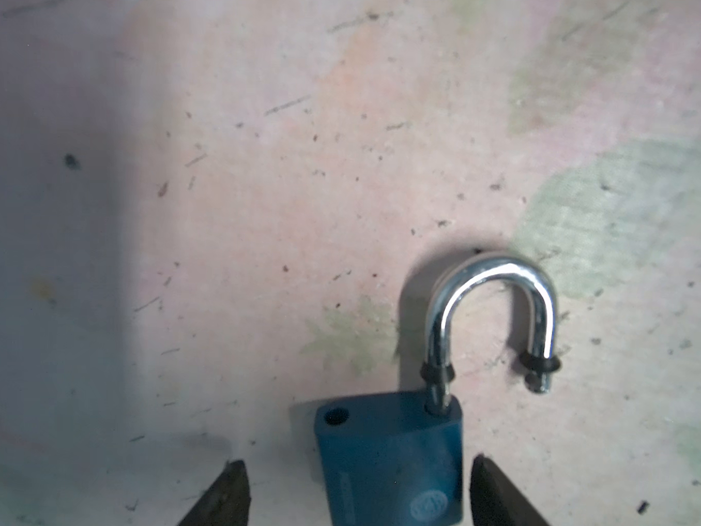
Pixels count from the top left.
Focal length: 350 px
Scanning the photo from top to bottom, which of the small blue padlock near [390, 437] or the shackle near [493, 265] would you reach last?
the small blue padlock
If the two vertical halves of the frame changed places, would the shackle near [493, 265] be found to the left of the centre line?
yes
